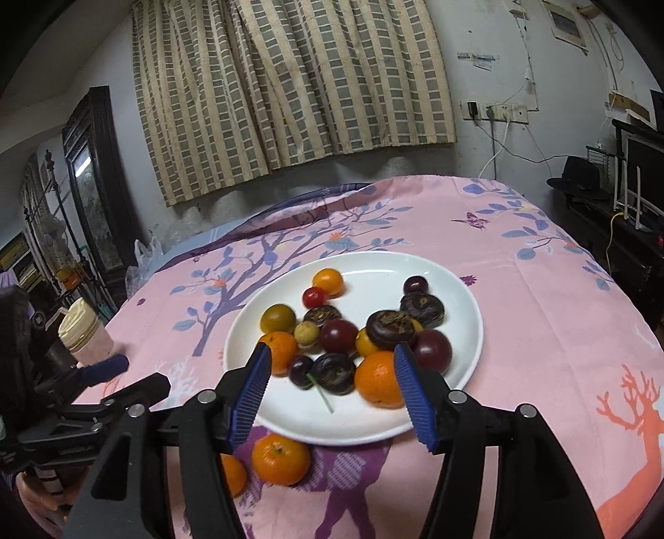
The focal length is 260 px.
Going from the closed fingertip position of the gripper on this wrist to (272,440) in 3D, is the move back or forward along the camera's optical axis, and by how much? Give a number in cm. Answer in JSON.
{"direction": "forward", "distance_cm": 2.6}

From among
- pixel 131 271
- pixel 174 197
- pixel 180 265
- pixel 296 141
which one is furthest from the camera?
pixel 174 197

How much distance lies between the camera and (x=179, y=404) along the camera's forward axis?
227mm

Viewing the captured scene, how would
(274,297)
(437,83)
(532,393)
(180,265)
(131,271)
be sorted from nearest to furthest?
(532,393), (274,297), (180,265), (437,83), (131,271)

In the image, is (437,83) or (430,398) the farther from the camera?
(437,83)

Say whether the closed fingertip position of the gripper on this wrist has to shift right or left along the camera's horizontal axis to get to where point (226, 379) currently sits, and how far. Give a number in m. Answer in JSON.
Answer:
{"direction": "left", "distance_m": 0.041}

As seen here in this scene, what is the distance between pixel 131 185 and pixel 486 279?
1.84 meters

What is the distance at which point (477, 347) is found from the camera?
17.7 cm

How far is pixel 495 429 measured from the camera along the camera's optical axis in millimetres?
61

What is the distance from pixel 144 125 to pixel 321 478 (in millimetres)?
1583

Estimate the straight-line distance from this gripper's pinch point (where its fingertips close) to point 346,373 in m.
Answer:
0.08

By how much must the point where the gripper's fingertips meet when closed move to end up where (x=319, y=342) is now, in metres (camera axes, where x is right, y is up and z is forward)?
(-0.015, -0.019, 0.106)

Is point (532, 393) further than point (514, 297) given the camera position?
No

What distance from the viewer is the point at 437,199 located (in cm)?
53.3

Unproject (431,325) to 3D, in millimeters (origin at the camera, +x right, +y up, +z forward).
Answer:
(95, -42, 235)

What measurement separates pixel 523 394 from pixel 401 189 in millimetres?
517

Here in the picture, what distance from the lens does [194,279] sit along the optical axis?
0.48 meters

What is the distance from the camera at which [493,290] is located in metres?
0.26

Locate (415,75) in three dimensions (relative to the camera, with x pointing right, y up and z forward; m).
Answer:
(0.300, 0.764, 0.674)

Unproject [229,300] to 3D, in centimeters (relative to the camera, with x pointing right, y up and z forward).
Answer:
(-16.4, -2.8, 37.8)

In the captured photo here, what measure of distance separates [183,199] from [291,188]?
1.808 ft

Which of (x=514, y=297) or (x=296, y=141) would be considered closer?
(x=514, y=297)

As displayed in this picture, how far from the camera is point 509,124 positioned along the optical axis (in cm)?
75.4

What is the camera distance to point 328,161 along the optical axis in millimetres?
1016

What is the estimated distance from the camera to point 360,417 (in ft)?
0.59

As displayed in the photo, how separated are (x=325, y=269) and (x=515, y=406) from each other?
0.26m

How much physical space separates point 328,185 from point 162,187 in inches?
35.49
